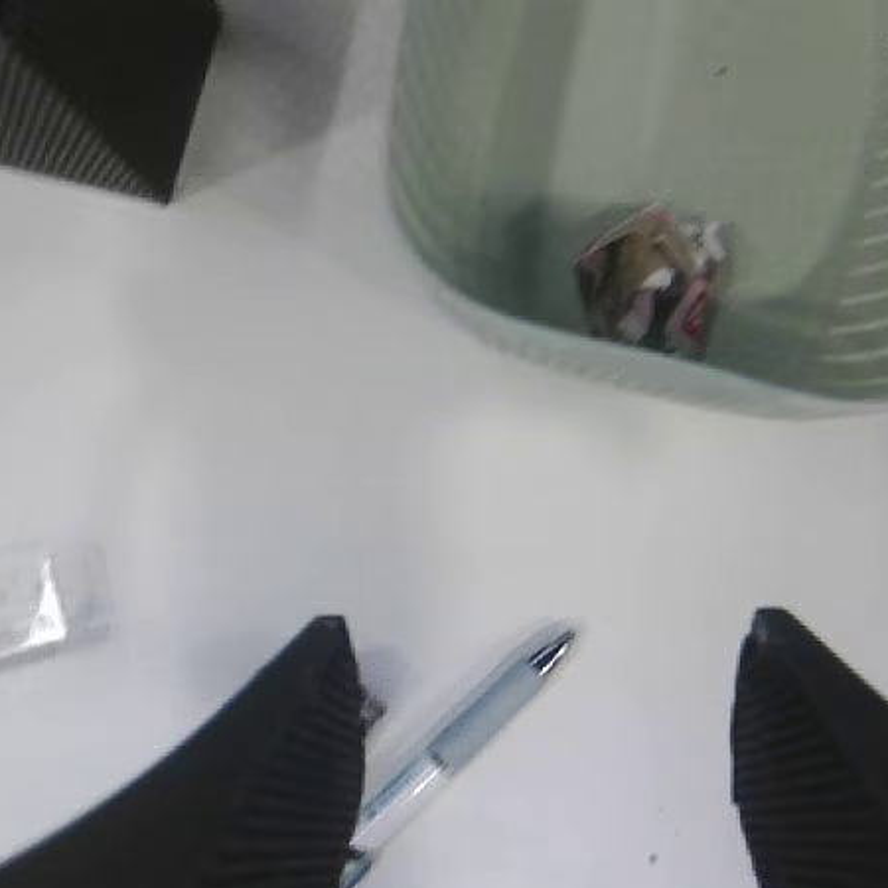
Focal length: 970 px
- Left or right of the claw is the paper wad at 650,275?
- Right, no doubt.
- Is the gripper going to be short of the paper wad at 650,275 even after moving 14 in in the direction it points? Return a boolean.
- false
